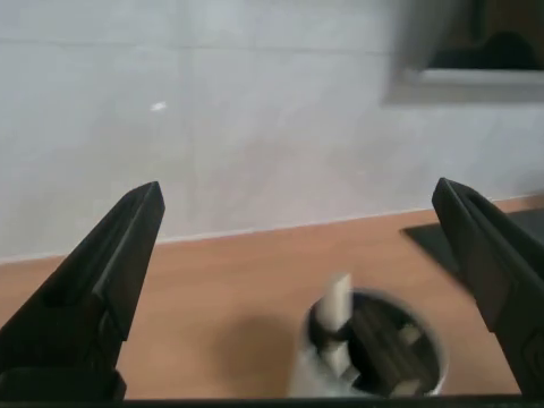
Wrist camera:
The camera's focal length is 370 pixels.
Order the holder at 376,357 and the spot at pixel 116,41 by distance to the camera: which is closest?
Answer:
Comparing the holder at 376,357 with the spot at pixel 116,41, the nearer to the camera is the holder at 376,357.
Does the spot at pixel 180,18 lie farther from the camera than the spot at pixel 24,231? (Y/N)
Answer:
N
Estimate the distance from the camera to the spot at pixel 155,325.
Answer:
Relative to the camera, the spot at pixel 155,325 sits at a depth of 23.8 inches.
Quick one: depth of the spot at pixel 61,184?
Answer:
The z-distance from the camera to the spot at pixel 61,184 is 28.2 inches.
Which sits further from the lens, the spot at pixel 394,130 or the spot at pixel 260,136?
Answer:
Of the spot at pixel 260,136 and the spot at pixel 394,130, the camera is farther from the spot at pixel 394,130.
